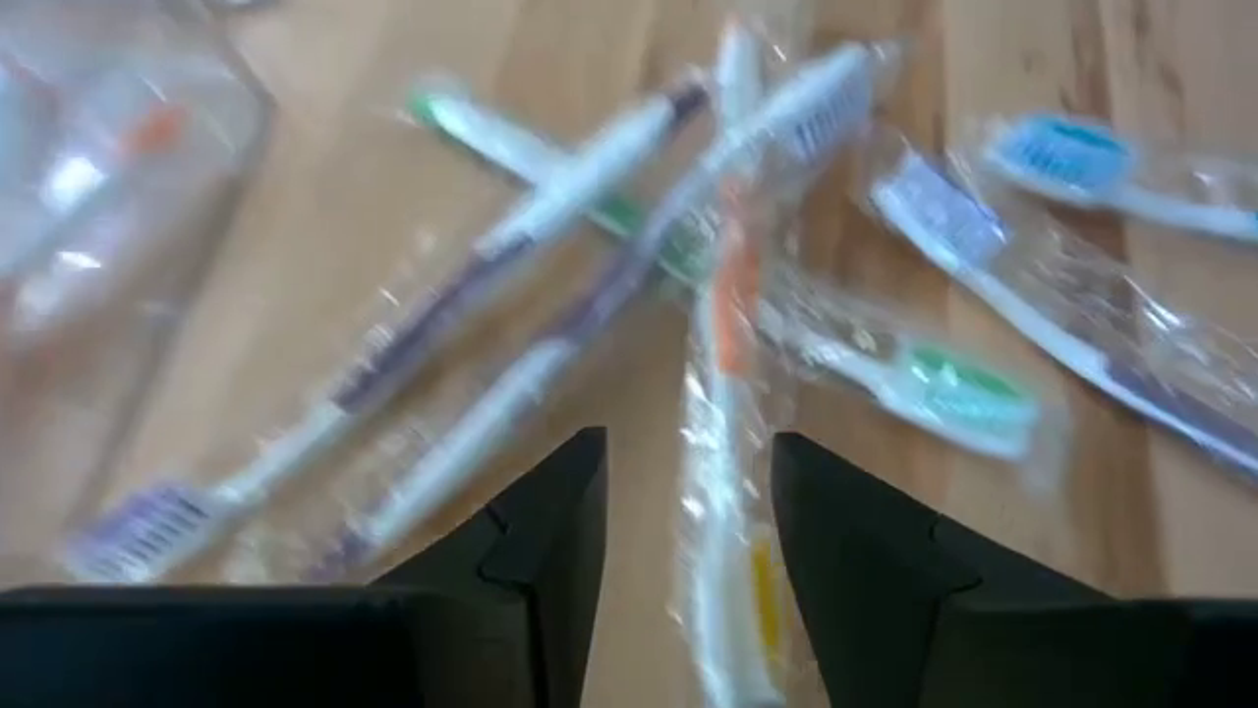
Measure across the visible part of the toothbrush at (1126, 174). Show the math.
Real size ≈ 1.6 cm
Edge pixels: (1115, 210), (1135, 146)
Size in the image = √((1135 - 1115)² + (210 - 146)²) = 67 px
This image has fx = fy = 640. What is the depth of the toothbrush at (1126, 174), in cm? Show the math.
Depth = focal length · real size / size in the image = 640 · 1.6 / 67 = 15.3 cm
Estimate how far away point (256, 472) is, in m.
0.150
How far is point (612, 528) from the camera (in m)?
0.142
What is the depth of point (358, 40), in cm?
20.2
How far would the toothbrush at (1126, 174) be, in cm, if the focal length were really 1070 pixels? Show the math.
Depth = focal length · real size / size in the image = 1070 · 1.6 / 67 = 25.6 cm
